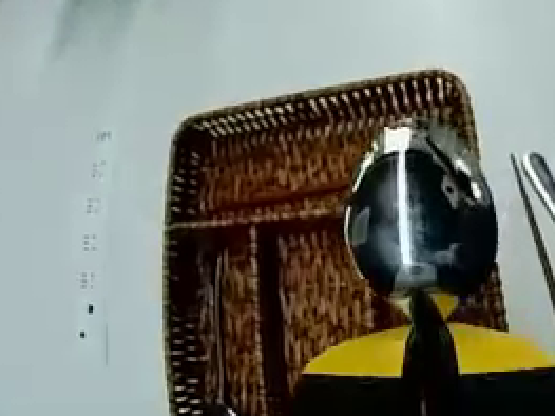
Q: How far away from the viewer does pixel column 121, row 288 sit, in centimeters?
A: 44.2
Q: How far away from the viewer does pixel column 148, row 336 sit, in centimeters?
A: 41.4
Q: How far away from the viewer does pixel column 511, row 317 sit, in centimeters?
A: 28.4
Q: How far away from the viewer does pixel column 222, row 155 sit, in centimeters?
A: 41.9
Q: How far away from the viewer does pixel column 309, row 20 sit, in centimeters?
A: 42.9
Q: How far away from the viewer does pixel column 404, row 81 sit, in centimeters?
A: 31.5
